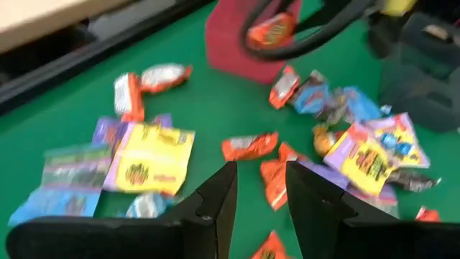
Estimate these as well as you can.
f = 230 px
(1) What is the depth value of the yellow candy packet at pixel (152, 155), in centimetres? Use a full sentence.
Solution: The yellow candy packet at pixel (152, 155) lies at roughly 25.8 centimetres from the camera.
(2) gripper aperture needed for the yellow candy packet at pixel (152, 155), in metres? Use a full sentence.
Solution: The yellow candy packet at pixel (152, 155) is approximately 0.078 metres in width.
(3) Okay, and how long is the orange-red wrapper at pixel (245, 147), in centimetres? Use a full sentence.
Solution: Measured end to end, the orange-red wrapper at pixel (245, 147) is approximately 6.9 centimetres.
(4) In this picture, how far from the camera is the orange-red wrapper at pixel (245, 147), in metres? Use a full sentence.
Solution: The camera sees the orange-red wrapper at pixel (245, 147) at a depth of 0.286 metres.
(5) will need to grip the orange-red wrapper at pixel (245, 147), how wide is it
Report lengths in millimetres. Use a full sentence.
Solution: To fit around the orange-red wrapper at pixel (245, 147), the fingers should spread 27 millimetres.
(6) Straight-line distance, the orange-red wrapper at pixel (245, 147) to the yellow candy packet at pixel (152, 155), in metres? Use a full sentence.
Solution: The orange-red wrapper at pixel (245, 147) and the yellow candy packet at pixel (152, 155) are 0.108 metres apart.
